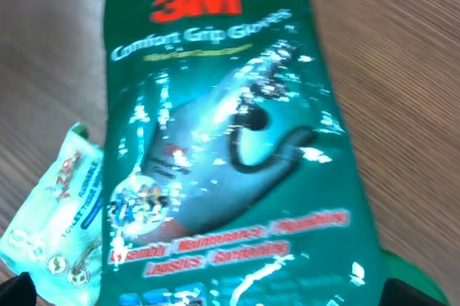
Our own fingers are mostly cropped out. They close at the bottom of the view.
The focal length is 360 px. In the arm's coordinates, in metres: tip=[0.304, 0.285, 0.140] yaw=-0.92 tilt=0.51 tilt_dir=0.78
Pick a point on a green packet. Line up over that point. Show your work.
Green packet: at (245, 265)
Going straight down, the gripper lands at: (218, 249)
Gap right in the image ≈ 0.012 m
Gap up in the image ≈ -0.006 m
Image right, in the arm's axes = (cos(yaw), sin(yaw)) = (cos(-0.92), sin(-0.92)) = (0.606, -0.796)
Image up, in the arm's axes = (-sin(yaw), cos(yaw)) = (0.796, 0.606)
Move = gap right * image right + gap up * image up = 0.012 * (0.606, -0.796) + (-0.006) * (0.796, 0.606) = (0.002, -0.013) m
New position = tip + move = (0.304, 0.285) + (0.002, -0.013) = (0.306, 0.272) m
Distance to move = sqrt(0.002^2 + (-0.013)^2) = 0.013 m
Lined up already (within 0.02 m)? 0.013 < 0.02, so yes
